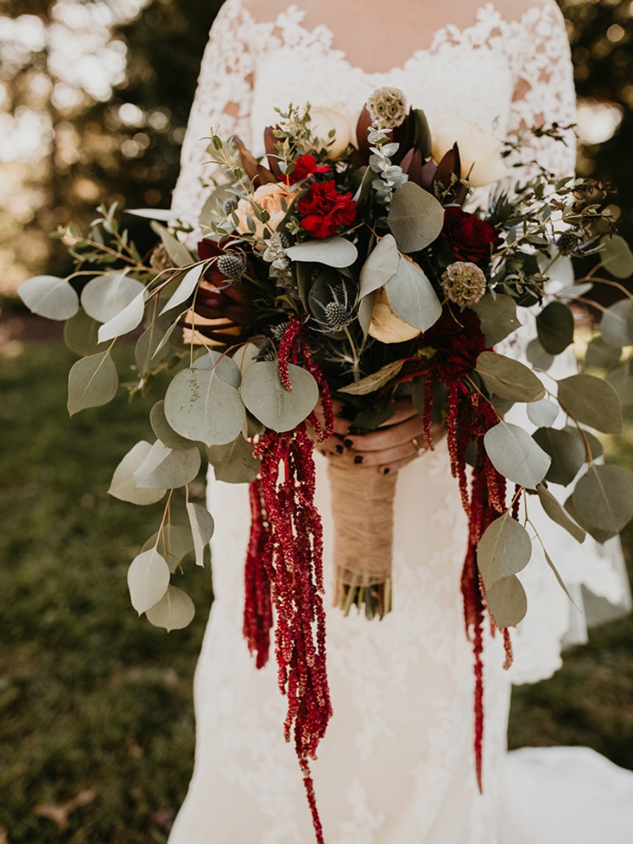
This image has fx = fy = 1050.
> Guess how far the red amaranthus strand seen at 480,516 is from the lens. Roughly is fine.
97 centimetres from the camera.
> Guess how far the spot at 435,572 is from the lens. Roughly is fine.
122 centimetres from the camera.
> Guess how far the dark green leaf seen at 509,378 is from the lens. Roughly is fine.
88 centimetres from the camera.
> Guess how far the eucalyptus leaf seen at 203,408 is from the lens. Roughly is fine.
83 centimetres from the camera.
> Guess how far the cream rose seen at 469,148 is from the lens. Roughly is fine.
94 centimetres from the camera.
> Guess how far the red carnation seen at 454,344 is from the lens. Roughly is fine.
90 centimetres from the camera.
